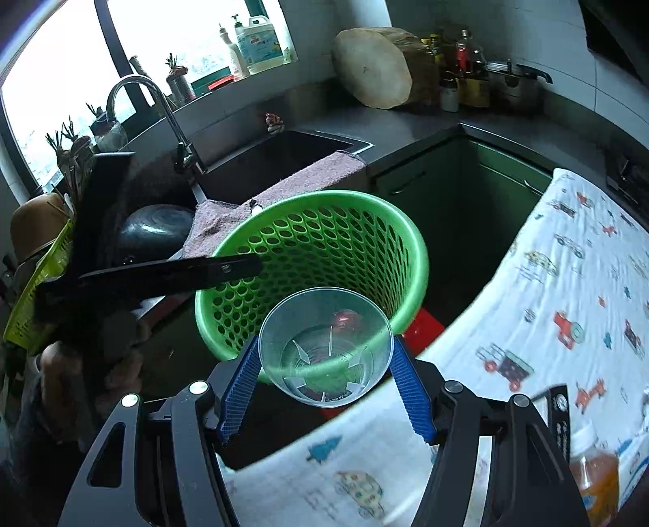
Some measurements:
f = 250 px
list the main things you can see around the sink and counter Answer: faucet, sink, cloth, green basket, clear cup, round wood block, bottles, patterned fabric
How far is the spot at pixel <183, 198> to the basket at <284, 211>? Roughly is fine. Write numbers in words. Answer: Fifty-one centimetres
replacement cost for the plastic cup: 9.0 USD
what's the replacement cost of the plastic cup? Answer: 9.0 USD
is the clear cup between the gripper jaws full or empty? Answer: looks empty
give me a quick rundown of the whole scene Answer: It's a kitchen with a dark sink and counter under a bright window, with bottles and a thick round of wood along the back. A gripper with blue pads is around a clear cup, with a green perforated basket just behind it. A white cloth printed with vehicles and animals covers the surface on the right.
